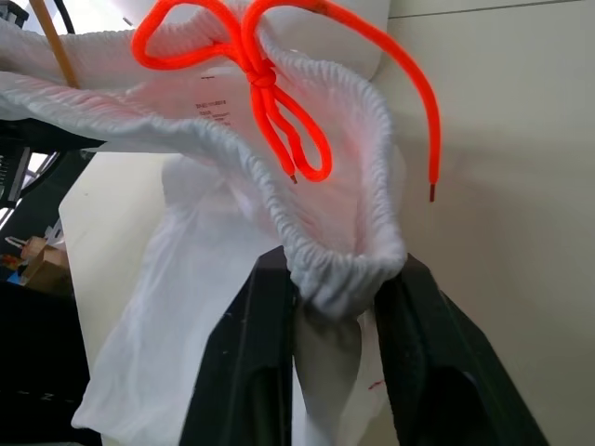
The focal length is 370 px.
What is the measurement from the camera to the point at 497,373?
0.060 meters

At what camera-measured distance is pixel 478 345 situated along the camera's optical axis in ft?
0.203

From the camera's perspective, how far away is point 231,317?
0.063m

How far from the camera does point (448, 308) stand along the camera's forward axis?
0.065 meters

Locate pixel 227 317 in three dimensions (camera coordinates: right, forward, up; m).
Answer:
(-0.011, 0.063, -0.016)

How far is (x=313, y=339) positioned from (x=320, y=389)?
0.50 inches

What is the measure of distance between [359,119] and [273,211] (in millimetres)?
30

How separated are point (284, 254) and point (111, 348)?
23.0 centimetres

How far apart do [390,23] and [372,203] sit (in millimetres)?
229

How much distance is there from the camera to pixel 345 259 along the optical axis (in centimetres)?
6.5

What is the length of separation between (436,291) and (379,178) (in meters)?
0.024

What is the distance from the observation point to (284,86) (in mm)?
101

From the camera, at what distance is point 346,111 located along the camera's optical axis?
86mm

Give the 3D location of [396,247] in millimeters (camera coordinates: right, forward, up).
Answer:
(19, 68, -5)

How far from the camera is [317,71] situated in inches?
3.38

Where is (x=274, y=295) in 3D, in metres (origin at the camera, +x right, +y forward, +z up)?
(-0.003, 0.065, -0.013)

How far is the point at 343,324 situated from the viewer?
73 millimetres
